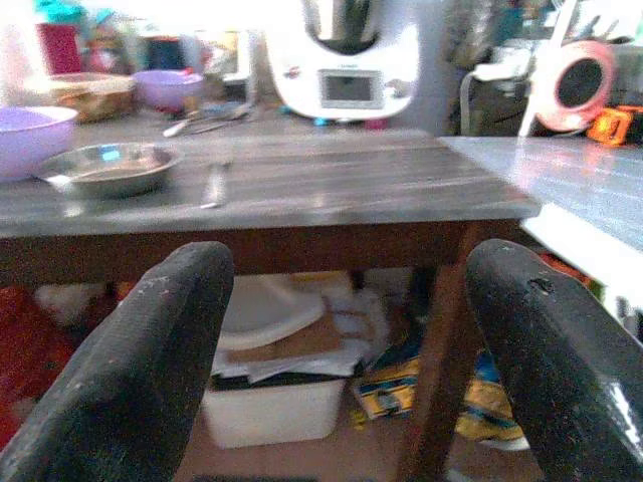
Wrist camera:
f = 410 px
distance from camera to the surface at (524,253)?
8.6 cm.
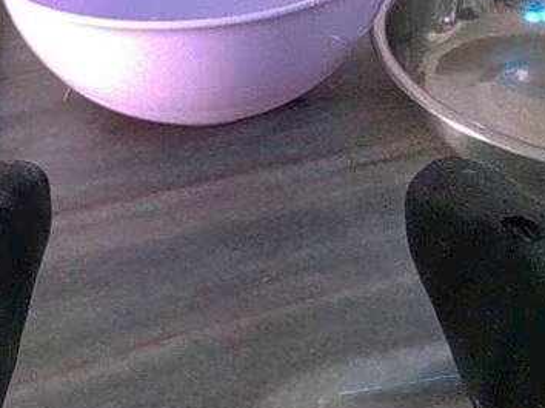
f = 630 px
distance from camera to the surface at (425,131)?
21.6 cm.
